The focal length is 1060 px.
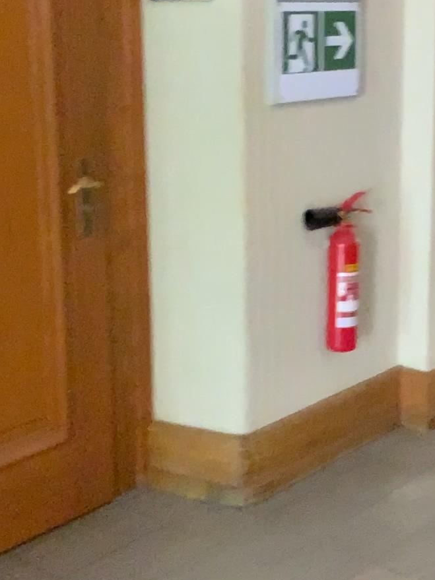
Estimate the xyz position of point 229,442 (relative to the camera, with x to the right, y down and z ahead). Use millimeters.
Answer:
(39, 466, 3310)

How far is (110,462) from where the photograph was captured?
11.2ft

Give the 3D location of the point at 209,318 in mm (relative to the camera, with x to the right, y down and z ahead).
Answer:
(-22, 85, 3234)

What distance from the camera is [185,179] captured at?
3132 millimetres

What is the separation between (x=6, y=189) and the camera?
114 inches

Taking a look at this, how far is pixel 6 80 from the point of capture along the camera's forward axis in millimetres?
2839

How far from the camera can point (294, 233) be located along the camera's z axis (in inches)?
132

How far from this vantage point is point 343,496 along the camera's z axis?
3358mm

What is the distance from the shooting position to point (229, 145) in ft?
10.1

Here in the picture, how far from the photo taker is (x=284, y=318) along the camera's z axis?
3382mm

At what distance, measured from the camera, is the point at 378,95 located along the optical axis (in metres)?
3.52
